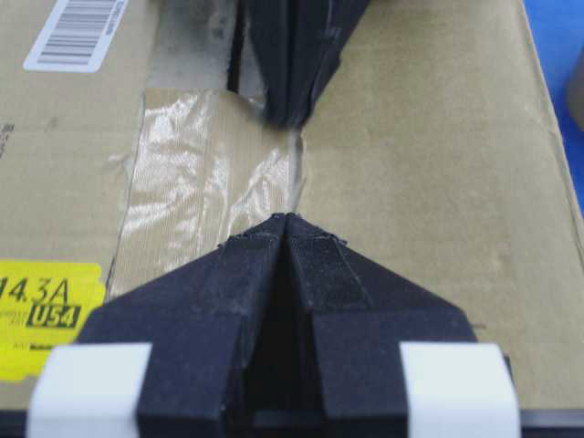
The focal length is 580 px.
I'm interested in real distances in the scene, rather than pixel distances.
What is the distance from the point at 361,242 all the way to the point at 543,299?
0.040 m

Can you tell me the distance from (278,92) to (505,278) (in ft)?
0.221

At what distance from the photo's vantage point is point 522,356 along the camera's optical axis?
11.6cm

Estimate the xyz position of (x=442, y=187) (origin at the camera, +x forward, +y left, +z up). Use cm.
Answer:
(13.6, -3.7, 0.6)

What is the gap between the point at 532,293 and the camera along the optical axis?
122mm

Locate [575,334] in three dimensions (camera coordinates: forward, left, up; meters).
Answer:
(0.118, -0.060, -0.024)

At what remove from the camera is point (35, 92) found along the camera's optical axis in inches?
6.24

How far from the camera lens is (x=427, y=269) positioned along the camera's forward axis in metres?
0.126

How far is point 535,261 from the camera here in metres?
0.125

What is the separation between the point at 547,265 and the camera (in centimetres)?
12.5

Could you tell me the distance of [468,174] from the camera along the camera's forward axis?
5.38 inches

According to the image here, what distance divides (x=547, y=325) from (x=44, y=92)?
13.8cm

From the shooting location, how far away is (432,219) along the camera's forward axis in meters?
0.132

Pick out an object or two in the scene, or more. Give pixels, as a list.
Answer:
- tape (205, 187)
- seams (235, 46)

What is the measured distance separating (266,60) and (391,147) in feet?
0.121
